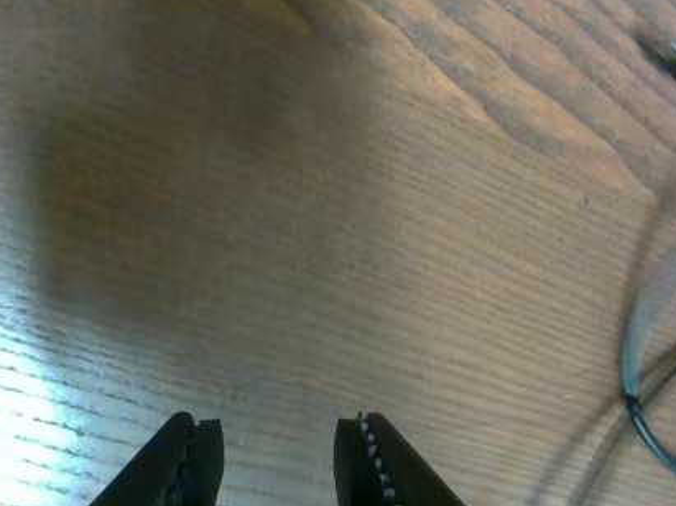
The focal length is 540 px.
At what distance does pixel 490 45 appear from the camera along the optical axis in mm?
191

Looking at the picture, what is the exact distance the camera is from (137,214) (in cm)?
14.7

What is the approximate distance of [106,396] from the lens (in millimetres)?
148

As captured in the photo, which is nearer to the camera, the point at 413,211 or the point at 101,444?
the point at 101,444

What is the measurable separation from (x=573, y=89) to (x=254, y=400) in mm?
162

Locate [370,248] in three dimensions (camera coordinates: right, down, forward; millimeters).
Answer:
(10, -1, 180)

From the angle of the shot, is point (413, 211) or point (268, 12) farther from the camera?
point (413, 211)

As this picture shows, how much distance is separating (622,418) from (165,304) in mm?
198

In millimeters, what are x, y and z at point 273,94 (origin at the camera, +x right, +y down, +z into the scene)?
(-20, -48, 161)

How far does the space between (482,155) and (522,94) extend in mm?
27

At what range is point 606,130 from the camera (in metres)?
0.217

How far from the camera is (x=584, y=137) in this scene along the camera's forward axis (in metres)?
0.213

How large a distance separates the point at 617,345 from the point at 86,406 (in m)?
0.205

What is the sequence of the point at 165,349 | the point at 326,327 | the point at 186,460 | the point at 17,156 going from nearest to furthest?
1. the point at 186,460
2. the point at 17,156
3. the point at 165,349
4. the point at 326,327

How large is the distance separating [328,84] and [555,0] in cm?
9.6

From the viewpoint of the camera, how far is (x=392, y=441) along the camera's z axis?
8.2 centimetres

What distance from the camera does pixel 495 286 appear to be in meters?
0.203

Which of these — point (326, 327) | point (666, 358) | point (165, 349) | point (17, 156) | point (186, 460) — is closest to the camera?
point (186, 460)

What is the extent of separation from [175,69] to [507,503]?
0.200m

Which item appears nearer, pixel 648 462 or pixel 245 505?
pixel 245 505

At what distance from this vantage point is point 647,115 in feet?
0.740

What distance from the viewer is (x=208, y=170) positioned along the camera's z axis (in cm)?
15.5

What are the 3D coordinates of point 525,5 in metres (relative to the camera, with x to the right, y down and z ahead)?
(0.065, -0.087, 0.196)
